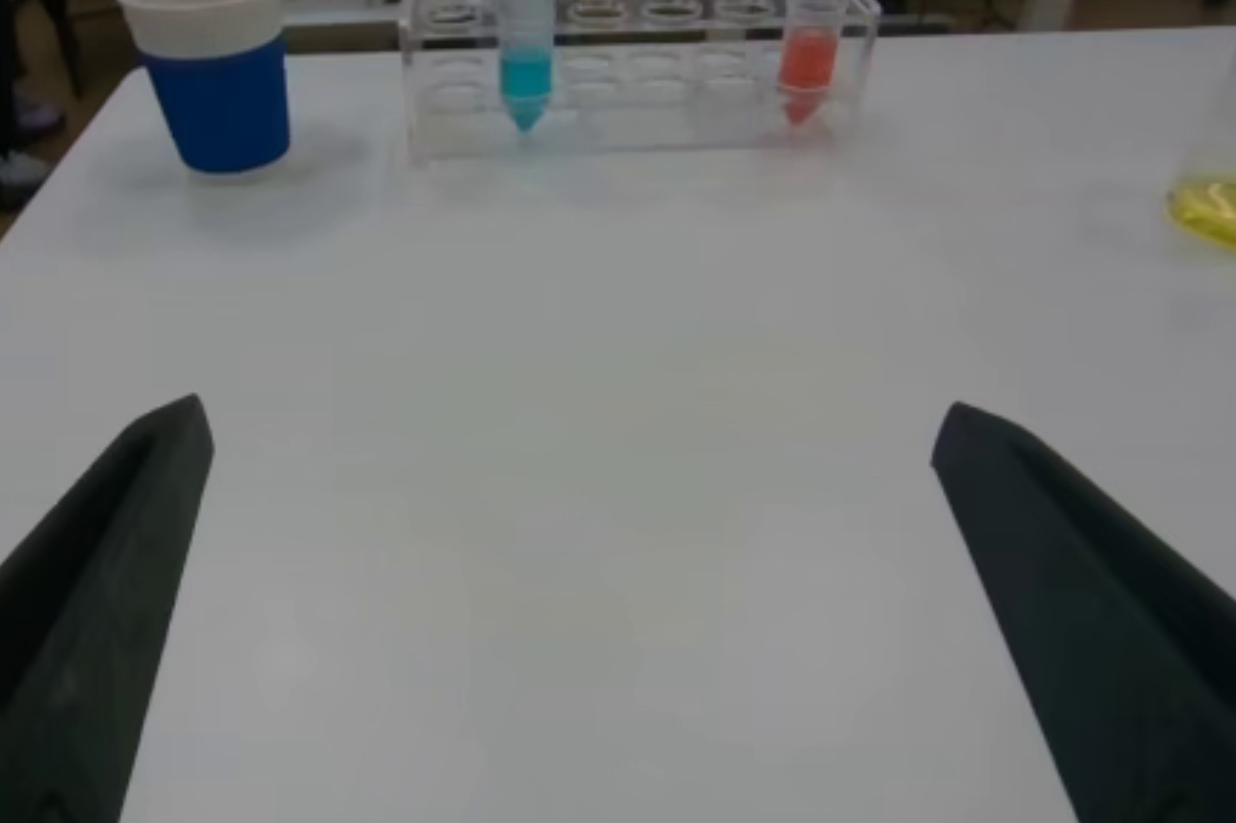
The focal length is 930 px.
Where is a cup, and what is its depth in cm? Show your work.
Position in the image: (225, 64)
Endpoints: (148, 70), (282, 64)
Apparent size = √((282 − 148)² + (70 − 64)²) = 134 px
True size ≈ 6.3 cm
Distance = focal length × true size / apparent size = 930 × 6.3 / 134 = 43.7 cm
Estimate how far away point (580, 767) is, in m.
0.243
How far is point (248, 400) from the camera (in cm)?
35.5
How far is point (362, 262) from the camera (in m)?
0.424
